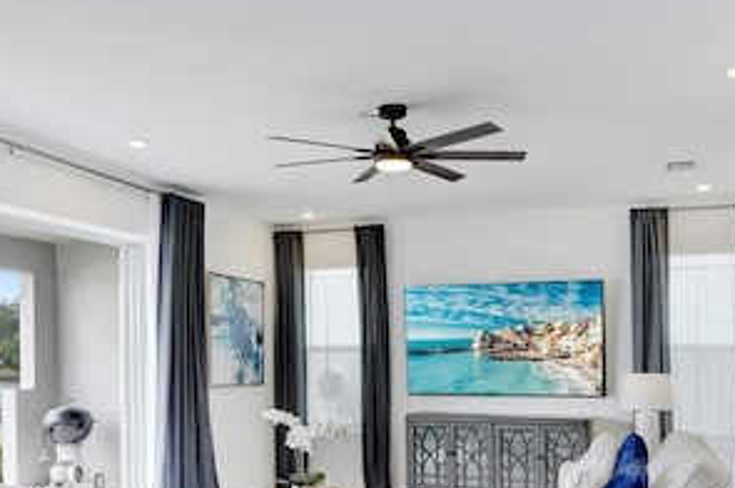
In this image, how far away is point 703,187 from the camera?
6.33 meters

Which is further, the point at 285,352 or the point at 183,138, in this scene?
the point at 285,352

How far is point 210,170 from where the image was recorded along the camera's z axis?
5659 mm

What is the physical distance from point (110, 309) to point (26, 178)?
240 cm

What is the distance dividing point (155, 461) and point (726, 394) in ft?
15.4

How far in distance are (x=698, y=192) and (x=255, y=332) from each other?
404cm

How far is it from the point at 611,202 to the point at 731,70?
3.08 meters

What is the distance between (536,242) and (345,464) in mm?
2779

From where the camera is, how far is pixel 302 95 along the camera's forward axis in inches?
162

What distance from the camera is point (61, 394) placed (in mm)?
7110

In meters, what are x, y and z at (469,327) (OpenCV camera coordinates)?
(0.93, 0.78, 7.10)

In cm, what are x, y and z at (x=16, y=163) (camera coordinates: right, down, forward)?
(-213, -47, 479)

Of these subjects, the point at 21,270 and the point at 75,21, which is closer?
the point at 75,21

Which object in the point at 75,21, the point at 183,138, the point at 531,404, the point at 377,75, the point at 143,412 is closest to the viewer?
the point at 75,21

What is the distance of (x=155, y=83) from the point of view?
3.92m

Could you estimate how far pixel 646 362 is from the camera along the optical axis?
21.6 feet

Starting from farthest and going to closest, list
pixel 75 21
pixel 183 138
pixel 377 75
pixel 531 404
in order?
1. pixel 531 404
2. pixel 183 138
3. pixel 377 75
4. pixel 75 21

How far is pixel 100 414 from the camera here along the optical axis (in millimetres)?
6937

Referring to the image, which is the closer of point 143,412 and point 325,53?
point 325,53

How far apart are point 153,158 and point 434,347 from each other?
125 inches

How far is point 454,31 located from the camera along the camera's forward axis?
3.38 metres

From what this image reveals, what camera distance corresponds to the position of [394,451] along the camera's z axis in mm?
7244

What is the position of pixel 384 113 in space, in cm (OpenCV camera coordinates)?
(9, -66, 421)
